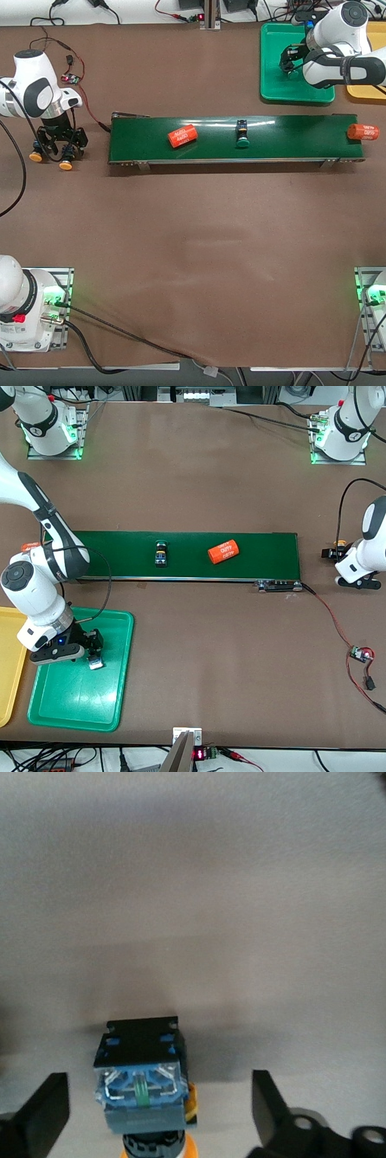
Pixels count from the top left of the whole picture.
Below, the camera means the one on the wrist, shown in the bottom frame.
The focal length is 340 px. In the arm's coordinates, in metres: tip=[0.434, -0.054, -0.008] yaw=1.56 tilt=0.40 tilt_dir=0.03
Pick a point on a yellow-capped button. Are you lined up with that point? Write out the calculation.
Yellow-capped button: at (143, 1084)
Spot straight below the gripper: (161, 1080)
Gap right in the picture ≈ -0.005 m
Gap up in the picture ≈ 0.026 m
Picture right, in the arm's axes = (cos(yaw), sin(yaw)) = (cos(1.56), sin(1.56)) = (0.011, 1.000)
Picture up, in the arm's axes = (-sin(yaw), cos(yaw)) = (-1.000, 0.011)
Move = gap right × picture right + gap up × picture up = -0.005 × (0.011, 1.000) + 0.026 × (-1.000, 0.011) = (-0.026, -0.005) m
New position = tip + move = (0.434, -0.054) + (-0.026, -0.005) = (0.408, -0.059) m
Length of the move = √((-0.026)² + (-0.005)²) = 0.026 m
Lined up (within 0.02 m)? 0.026 ≥ 0.02, so no
